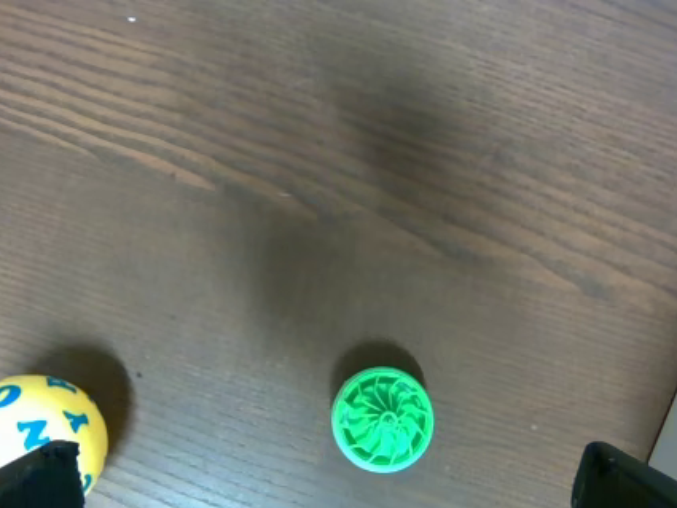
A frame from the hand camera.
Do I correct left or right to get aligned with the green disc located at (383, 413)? Right
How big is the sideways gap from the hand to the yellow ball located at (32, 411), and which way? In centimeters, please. Left 12.2 centimeters
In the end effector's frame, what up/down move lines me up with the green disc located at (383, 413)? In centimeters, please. Down 9.7 centimeters
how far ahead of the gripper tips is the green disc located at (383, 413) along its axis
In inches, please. 5.2 inches
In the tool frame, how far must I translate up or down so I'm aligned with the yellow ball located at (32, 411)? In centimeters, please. Down 7.2 centimeters
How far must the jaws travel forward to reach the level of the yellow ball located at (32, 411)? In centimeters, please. 10.2 centimeters
